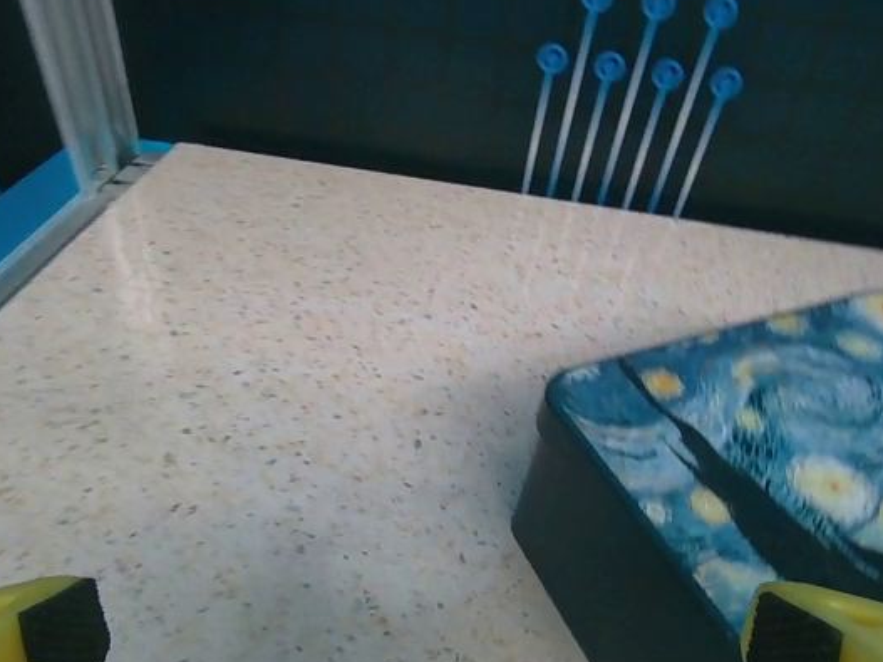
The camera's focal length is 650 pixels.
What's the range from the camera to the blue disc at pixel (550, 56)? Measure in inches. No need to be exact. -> 16 in or so.
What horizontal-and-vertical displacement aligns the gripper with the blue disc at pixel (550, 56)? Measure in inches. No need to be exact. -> 3 in right and 3 in up in the gripper's own frame.
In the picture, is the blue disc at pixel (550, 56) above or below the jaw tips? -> The blue disc at pixel (550, 56) appears above the jaw tips in the picture.
